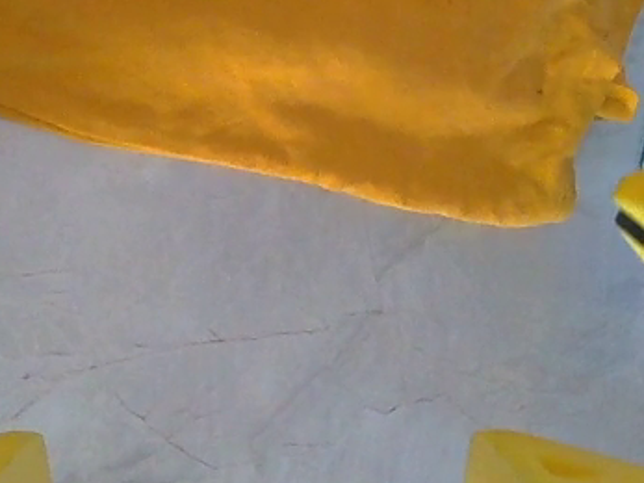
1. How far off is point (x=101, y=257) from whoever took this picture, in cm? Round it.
About 23 centimeters
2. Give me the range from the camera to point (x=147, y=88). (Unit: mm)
About 226 millimeters
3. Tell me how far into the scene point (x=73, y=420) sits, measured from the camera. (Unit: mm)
About 228 millimeters
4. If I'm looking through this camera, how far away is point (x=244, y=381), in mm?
About 283 millimeters
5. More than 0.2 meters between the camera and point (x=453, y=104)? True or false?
True
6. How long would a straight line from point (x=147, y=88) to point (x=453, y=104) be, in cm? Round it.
About 18 centimeters
